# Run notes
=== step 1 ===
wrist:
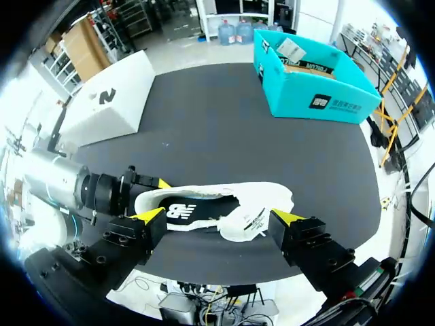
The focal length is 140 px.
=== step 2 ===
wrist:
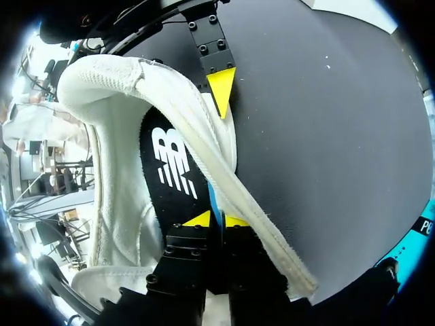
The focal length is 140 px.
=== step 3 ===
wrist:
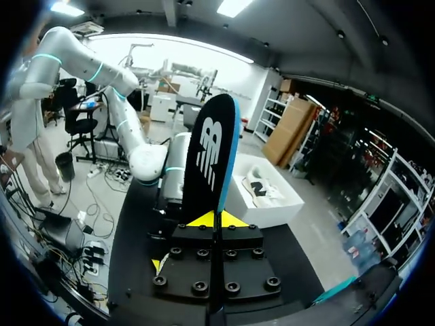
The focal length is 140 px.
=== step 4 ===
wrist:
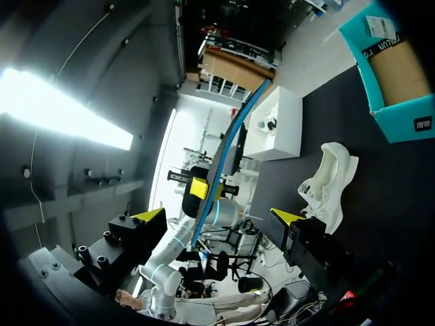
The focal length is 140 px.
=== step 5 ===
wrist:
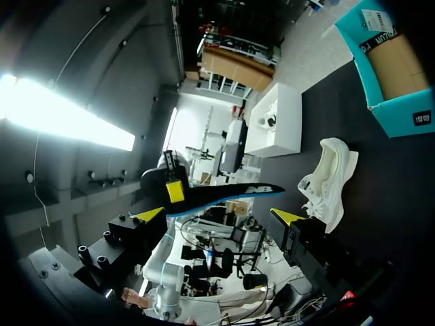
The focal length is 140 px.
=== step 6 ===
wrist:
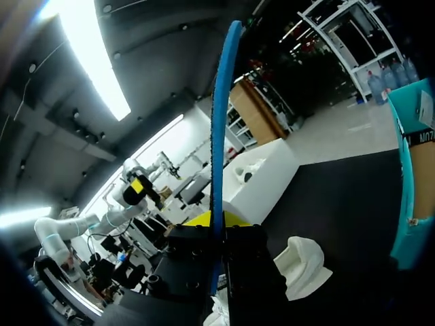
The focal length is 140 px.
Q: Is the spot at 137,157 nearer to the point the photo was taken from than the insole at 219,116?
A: No
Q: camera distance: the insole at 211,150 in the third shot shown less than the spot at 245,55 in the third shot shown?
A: Yes
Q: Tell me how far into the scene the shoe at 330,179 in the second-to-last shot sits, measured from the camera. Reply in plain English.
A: About 263 mm.
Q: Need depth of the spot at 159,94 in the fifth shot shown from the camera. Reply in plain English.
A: 4764 mm, roughly.
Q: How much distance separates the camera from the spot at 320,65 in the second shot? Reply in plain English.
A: Roughly 96 mm.
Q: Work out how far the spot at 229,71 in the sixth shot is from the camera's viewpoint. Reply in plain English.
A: I'd estimate 64 mm.
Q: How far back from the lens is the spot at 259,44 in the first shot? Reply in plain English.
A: 319 mm or so.
